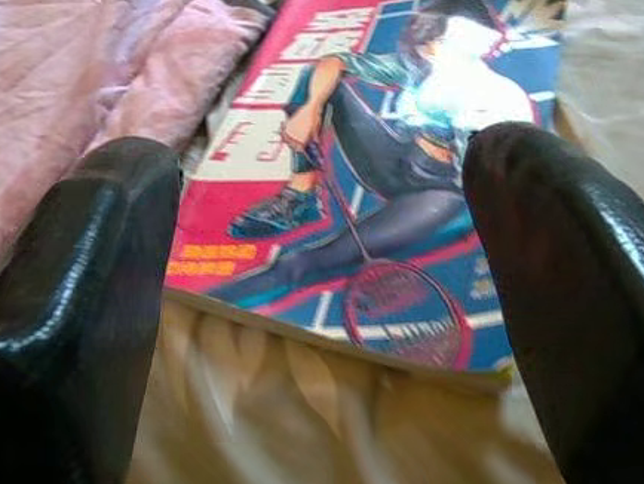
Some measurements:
camera depth of the spot at (637, 235) ... 2.5 in
the spot at (255, 411) depth value ... 8.5 in
viewer distance to the spot at (273, 107) ... 11.0 in
Distance (the spot at (273, 107), the spot at (255, 411)) ... 5.6 in
